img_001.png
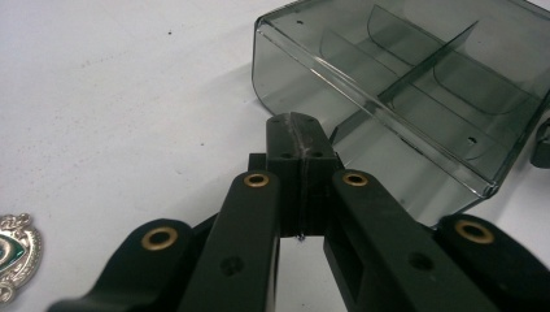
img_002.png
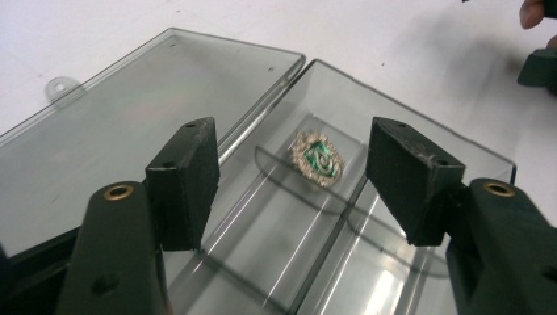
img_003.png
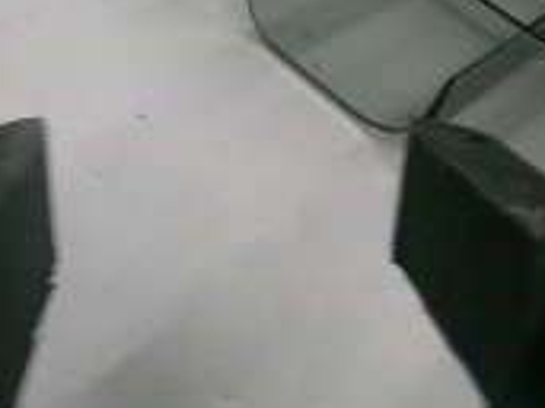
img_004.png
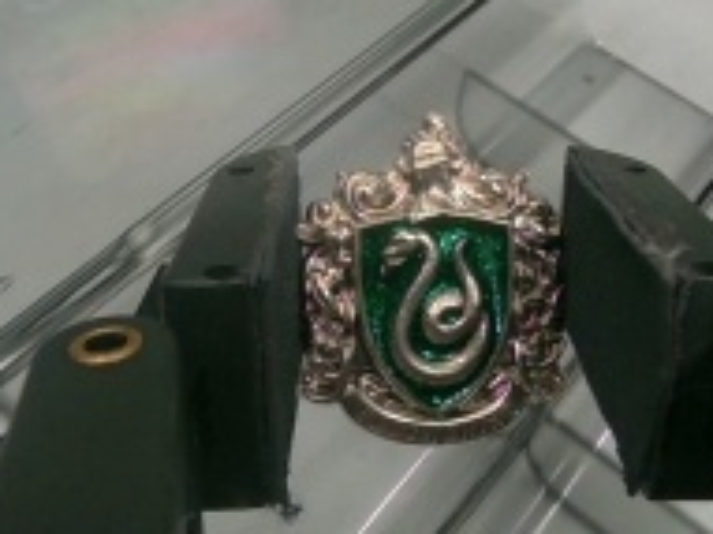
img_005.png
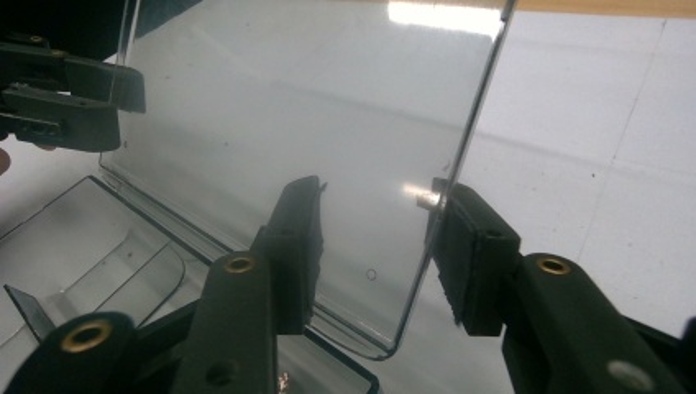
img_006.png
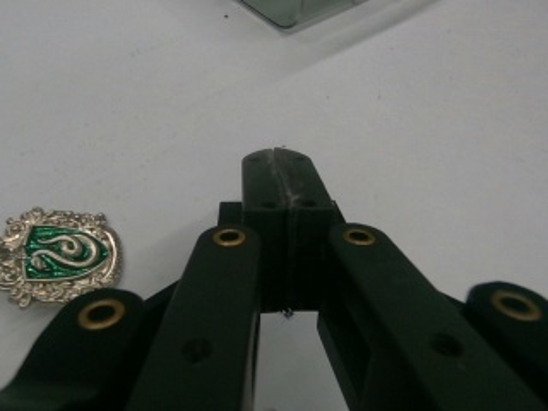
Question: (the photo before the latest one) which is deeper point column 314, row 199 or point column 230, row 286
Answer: Point column 314, row 199.

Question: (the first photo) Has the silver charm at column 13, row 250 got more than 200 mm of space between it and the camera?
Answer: No.

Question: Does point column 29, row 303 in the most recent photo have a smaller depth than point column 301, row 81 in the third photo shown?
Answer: Yes.

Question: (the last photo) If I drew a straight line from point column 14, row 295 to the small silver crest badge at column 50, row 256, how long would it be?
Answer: 14 mm.

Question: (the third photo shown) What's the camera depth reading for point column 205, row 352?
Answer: 129 mm.

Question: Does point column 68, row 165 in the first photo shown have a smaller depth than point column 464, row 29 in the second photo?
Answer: Yes.

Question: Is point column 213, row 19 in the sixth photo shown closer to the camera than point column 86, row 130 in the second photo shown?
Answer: No.

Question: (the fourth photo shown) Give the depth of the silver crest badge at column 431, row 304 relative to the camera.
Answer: 92 mm.

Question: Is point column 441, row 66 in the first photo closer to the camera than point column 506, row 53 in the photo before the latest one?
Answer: Yes.

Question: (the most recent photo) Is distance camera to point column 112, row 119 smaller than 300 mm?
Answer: Yes.

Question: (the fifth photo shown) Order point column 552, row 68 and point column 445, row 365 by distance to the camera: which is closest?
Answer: Point column 445, row 365.

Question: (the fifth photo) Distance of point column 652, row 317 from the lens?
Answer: 127 mm.

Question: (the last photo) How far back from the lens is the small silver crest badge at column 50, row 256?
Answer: 108 mm.

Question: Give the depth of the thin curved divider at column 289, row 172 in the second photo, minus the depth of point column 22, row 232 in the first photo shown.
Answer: 71 mm.

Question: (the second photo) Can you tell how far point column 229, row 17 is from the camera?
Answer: 251 mm.

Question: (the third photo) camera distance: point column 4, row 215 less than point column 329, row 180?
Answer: Yes.

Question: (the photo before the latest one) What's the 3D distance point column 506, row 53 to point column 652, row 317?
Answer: 199 mm.

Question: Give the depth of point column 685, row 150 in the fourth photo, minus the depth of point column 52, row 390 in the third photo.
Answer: 96 mm.

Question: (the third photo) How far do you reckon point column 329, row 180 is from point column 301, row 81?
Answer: 33 mm.

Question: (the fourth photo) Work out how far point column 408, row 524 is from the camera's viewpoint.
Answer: 154 mm.

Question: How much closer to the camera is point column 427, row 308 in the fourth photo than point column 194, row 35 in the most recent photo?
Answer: 104 mm.

